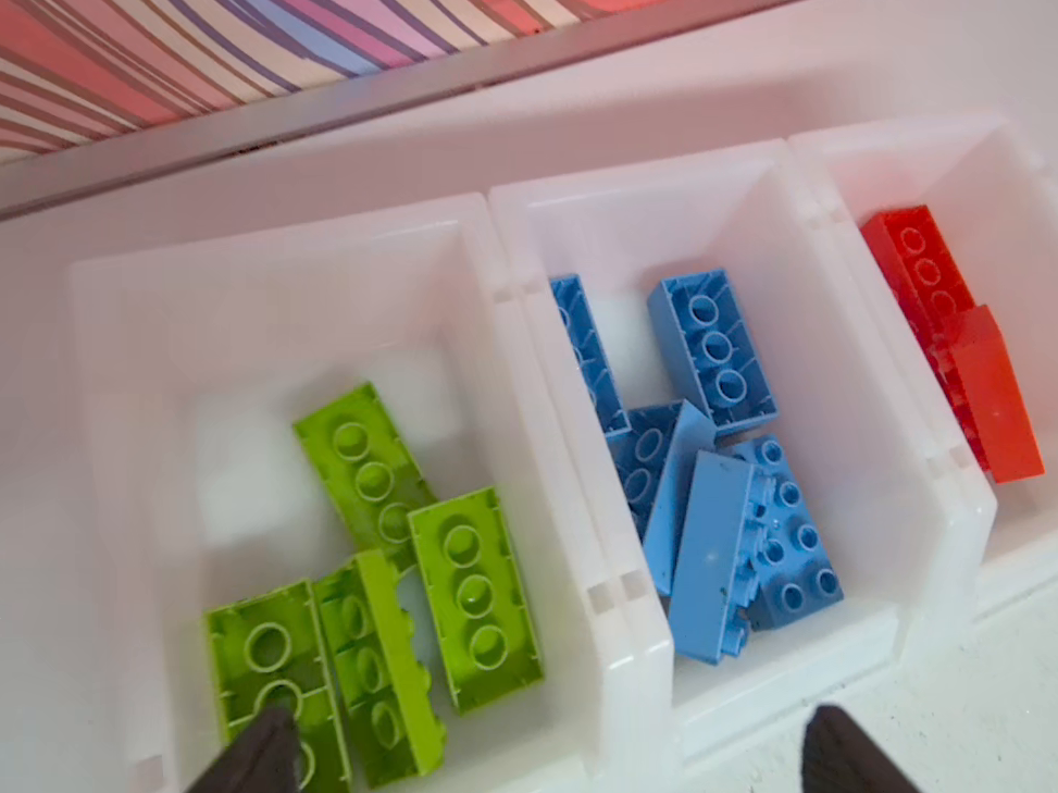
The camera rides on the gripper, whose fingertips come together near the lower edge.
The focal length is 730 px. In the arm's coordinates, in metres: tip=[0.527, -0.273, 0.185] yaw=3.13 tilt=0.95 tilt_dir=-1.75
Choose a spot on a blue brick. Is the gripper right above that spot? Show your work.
Blue brick: at (714, 370)
Where the gripper would land: (435, 741)
Gap right in the image ≈ 0.109 m
Gap up in the image ≈ 0.128 m
Image right, in the arm's axes = (cos(yaw), sin(yaw)) = (cos(3.13), sin(3.13)) = (-1.000, 0.012)
Image up, in the arm's axes = (-sin(yaw), cos(yaw)) = (-0.012, -1.000)
Move = gap right × image right + gap up × image up = 0.109 × (-1.000, 0.012) + 0.128 × (-0.012, -1.000) = (-0.111, -0.127) m
Goal = tip + move = (0.527, -0.273) + (-0.111, -0.127) = (0.416, -0.400) m
Length of the move = √((-0.111)² + (-0.127)²) = 0.169 m
Lined up (within 0.02 m)? 0.169 ≥ 0.02, so no
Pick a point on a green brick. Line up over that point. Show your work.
Green brick: at (461, 533)
Where the gripper would land: (435, 741)
Gap right in the image ≈ 0.005 m
Gap up in the image ≈ 0.060 m
Image right, in the arm's axes = (cos(yaw), sin(yaw)) = (cos(3.13), sin(3.13)) = (-1.000, 0.012)
Image up, in the arm's axes = (-sin(yaw), cos(yaw)) = (-0.012, -1.000)
Move = gap right × image right + gap up × image up = 0.005 × (-1.000, 0.012) + 0.060 × (-0.012, -1.000) = (-0.006, -0.060) m
Goal = tip + move = (0.527, -0.273) + (-0.006, -0.060) = (0.521, -0.333) m
Length of the move = √((-0.006)² + (-0.060)²) = 0.060 m
Lined up to begin with (within 0.02 m)? 0.060 ≥ 0.02, so no
